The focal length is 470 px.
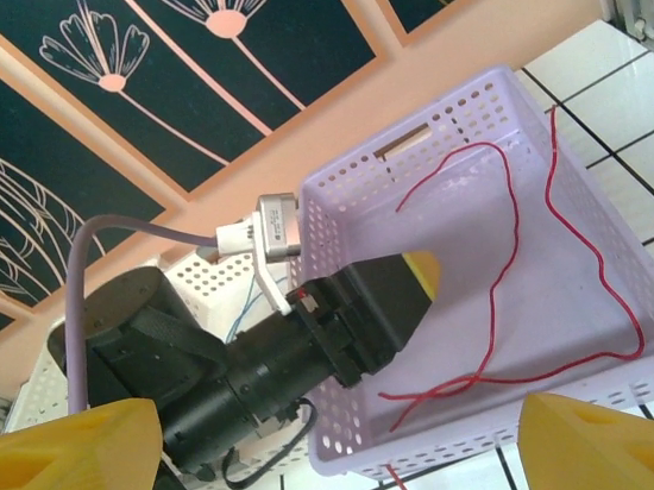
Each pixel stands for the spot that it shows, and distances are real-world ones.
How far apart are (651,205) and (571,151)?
9.2 centimetres

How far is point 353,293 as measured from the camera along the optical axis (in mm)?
279

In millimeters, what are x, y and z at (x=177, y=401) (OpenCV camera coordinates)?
(-82, 86, 258)

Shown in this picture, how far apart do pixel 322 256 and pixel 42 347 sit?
0.612m

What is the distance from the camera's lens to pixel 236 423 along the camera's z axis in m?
0.265

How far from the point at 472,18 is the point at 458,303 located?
0.342 meters

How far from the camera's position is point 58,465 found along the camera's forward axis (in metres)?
0.067

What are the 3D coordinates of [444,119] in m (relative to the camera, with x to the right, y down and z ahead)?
(0.125, -0.134, 0.501)

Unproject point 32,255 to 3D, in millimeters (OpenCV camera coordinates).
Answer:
(-431, 15, 683)

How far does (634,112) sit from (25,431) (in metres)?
0.524

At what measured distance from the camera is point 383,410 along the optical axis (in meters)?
0.412

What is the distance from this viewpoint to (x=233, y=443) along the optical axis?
10.72 inches

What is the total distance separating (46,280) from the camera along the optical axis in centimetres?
71.8

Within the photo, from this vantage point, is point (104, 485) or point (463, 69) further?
point (463, 69)

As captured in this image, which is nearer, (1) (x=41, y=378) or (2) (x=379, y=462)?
(2) (x=379, y=462)

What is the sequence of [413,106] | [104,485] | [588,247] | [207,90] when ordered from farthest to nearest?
[413,106] > [207,90] > [588,247] > [104,485]

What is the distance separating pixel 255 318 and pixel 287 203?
30.6 centimetres

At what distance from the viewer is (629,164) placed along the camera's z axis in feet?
1.356

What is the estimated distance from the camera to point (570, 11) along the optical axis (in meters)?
0.556

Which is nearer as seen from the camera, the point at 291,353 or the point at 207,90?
the point at 291,353

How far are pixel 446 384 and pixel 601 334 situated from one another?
0.124 m

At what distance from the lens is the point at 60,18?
0.486m

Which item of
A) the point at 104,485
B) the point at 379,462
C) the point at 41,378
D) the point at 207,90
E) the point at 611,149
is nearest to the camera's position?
the point at 104,485
